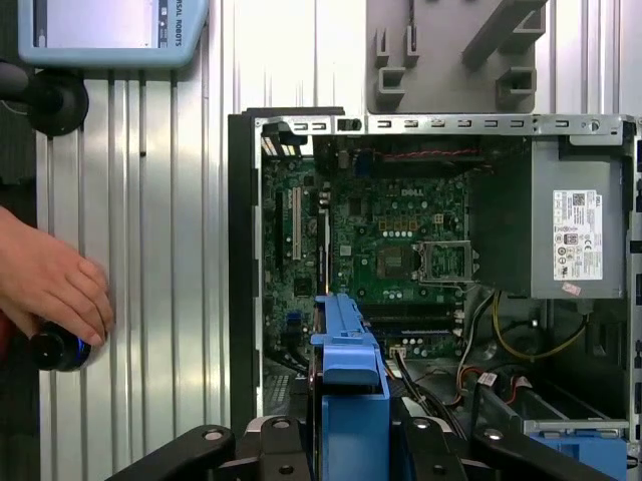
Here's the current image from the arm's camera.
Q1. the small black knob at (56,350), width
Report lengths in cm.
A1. 6.3 cm

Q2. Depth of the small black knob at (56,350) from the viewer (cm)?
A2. 45.7 cm

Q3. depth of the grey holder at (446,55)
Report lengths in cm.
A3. 49.0 cm

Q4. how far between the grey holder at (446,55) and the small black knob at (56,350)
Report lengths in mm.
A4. 587 mm

